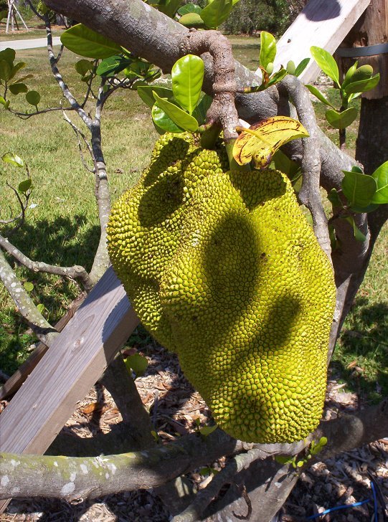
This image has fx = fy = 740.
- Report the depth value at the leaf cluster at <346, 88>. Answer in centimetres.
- 121 cm.
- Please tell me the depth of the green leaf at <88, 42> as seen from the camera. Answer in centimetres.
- 113 cm.
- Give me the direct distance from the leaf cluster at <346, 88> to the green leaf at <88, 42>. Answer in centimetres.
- 42 cm.
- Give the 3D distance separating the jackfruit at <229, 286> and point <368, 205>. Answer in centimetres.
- 28 cm.
